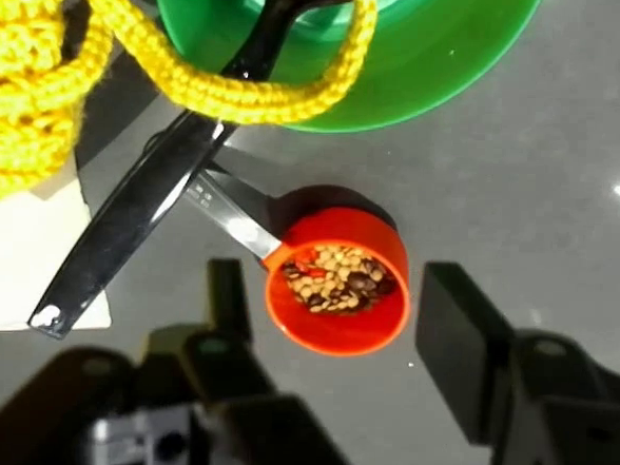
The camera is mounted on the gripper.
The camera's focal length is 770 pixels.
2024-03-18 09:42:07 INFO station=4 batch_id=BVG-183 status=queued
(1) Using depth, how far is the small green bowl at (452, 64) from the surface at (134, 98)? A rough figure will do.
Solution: 0.13 meters
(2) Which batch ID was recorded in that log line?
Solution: BVG-183
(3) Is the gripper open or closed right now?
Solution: It's open.
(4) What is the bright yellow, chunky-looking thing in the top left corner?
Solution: It looks like thick yellow knitted or braided cord.
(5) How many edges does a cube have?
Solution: Twelve edges.
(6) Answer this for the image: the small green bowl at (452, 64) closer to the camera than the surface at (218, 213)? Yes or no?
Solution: Yes
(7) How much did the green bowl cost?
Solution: The photo can't tell me what the green bowl cost.
